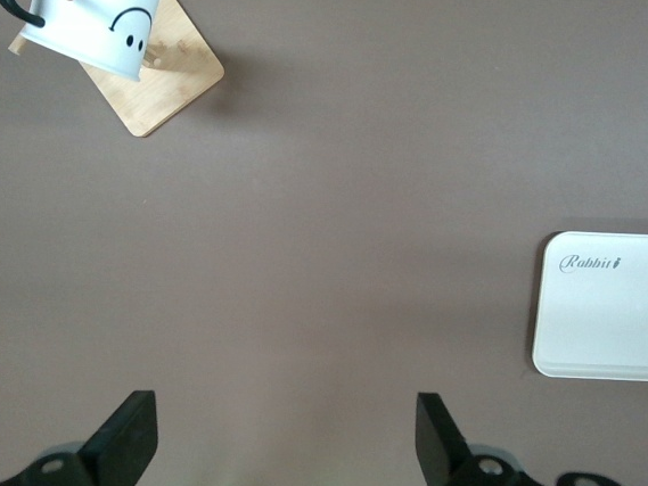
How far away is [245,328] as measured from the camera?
26.09 inches

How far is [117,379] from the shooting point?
0.67 m

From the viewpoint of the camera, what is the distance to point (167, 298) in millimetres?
657

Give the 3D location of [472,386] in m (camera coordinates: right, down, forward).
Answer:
(0.226, 0.220, 0.675)

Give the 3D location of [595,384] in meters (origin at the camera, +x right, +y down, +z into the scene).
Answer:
(0.414, 0.216, 0.674)

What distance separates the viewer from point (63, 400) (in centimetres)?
67.8

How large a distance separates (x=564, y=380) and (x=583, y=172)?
0.31 meters

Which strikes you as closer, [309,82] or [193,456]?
[309,82]

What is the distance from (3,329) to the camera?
0.66m

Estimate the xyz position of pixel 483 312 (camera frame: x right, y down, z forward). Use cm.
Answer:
(23.7, 10.4, 66.0)

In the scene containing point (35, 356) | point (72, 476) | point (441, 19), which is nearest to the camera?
point (72, 476)

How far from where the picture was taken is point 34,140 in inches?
24.66

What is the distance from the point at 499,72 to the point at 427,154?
0.482ft

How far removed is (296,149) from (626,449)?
0.69 meters

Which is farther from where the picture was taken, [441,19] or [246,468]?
[246,468]

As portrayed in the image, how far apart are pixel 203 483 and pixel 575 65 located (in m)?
0.84

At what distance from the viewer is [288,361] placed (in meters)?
0.67

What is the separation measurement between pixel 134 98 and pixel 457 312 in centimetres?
55.7

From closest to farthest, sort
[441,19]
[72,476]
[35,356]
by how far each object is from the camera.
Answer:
[72,476] < [441,19] < [35,356]

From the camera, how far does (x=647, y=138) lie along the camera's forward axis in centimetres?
62.7

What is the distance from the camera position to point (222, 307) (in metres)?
0.66

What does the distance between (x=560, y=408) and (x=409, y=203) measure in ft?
1.30
